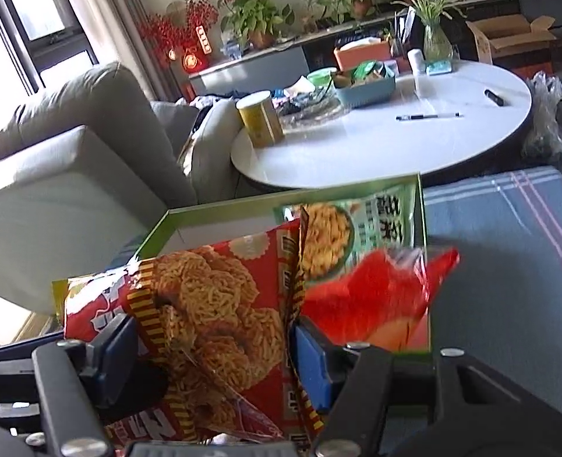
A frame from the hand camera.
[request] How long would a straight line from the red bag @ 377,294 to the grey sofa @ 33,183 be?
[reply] 51.0 cm
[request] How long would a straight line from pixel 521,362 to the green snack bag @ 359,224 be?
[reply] 18.2 cm
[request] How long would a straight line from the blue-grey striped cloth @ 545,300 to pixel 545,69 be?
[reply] 215.5 cm
